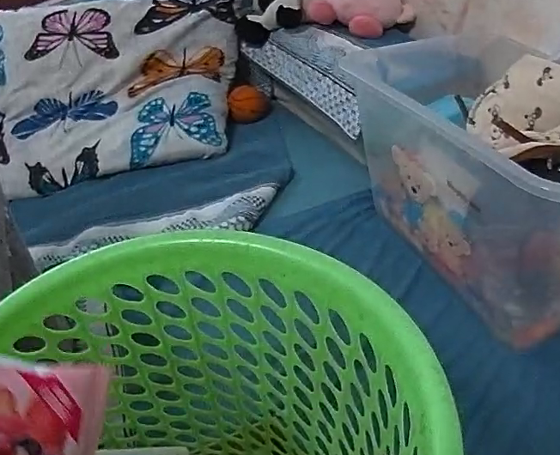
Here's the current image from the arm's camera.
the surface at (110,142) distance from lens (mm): 1068
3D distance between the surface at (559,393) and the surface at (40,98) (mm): 1136
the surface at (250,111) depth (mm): 1177
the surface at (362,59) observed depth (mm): 741
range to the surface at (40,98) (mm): 1098
